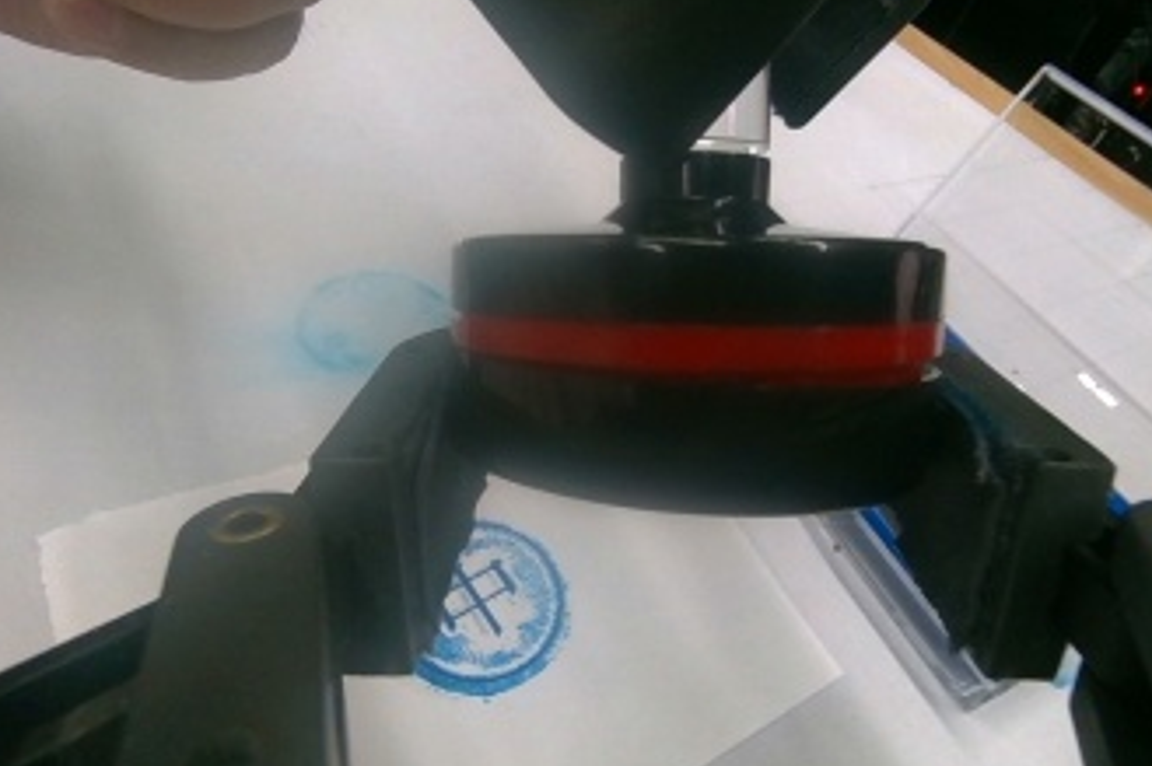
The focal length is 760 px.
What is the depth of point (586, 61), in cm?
6.9
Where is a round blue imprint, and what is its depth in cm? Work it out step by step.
Position in the image: (502, 634)
Edges: (475, 694), (533, 540)
Size in the image = sqrt((533 - 475)**2 + (694 - 540)**2) = 165 px
Real size ~ 3.9 cm
Distance from the camera = focal length * real size / size in the image = 760 * 3.9 / 165 = 18.0 cm
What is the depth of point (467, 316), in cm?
8.3
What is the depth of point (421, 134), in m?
0.301
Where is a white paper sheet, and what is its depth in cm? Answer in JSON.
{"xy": [688, 659], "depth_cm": 17.8}
